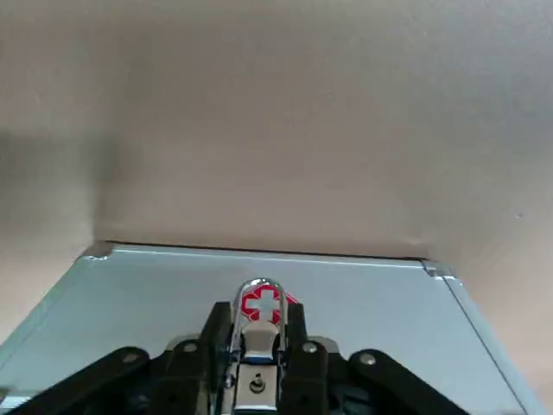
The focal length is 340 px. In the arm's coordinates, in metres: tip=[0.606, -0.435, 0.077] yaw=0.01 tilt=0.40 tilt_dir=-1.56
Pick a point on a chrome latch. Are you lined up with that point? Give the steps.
Chrome latch: pixel (261, 298)
Going straight down, the gripper lands at: (260, 321)
Gap right in the picture: about -0.002 m
Gap up in the picture: about -0.010 m, after correcting for the viewing angle (in raw pixels, the point is above the landing spot)
Picture right, in the arm's axes = (cos(yaw), sin(yaw)) = (cos(0.01), sin(0.01)) = (1.000, 0.010)
Picture up, in the arm's axes = (-sin(yaw), cos(yaw)) = (-0.010, 1.000)
Move = gap right * picture right + gap up * picture up = -0.002 * (1.000, 0.010) + (-0.010) * (-0.010, 1.000) = (-0.002, -0.010) m
Goal = tip + move = (0.606, -0.435) + (-0.002, -0.010) = (0.604, -0.445) m
Distance to move = sqrt((-0.002)^2 + (-0.010)^2) = 0.010 m
Lined up (within 0.02 m)? 0.010 < 0.02, so yes
